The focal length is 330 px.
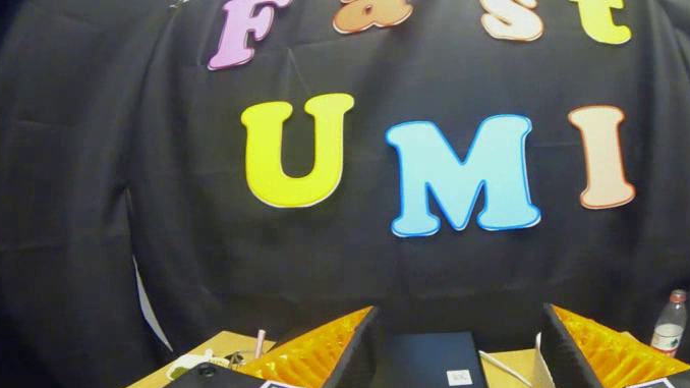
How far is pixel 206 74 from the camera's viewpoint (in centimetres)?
84.2

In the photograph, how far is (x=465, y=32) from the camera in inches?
25.08

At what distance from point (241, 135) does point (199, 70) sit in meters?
0.314

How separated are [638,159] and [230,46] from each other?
114.2 cm

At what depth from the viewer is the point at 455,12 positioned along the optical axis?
25.31 inches

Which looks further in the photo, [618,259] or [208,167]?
[208,167]

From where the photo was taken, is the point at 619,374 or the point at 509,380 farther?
the point at 509,380

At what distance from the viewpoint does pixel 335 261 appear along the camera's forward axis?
73.3cm

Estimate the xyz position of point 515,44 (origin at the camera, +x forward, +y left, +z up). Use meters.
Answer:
(0.604, -0.364, 0.402)

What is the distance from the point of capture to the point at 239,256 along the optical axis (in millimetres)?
809

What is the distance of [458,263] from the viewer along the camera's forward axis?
65.7 centimetres

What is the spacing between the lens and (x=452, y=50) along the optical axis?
2.122ft

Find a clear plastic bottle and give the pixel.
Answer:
(669, 325)

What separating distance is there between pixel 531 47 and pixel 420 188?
462mm

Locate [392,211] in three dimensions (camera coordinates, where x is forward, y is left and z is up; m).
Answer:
(0.694, -0.100, -0.042)

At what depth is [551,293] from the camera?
0.598 metres

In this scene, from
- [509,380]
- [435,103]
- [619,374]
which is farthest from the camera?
[435,103]

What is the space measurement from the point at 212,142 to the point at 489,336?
2.876 feet
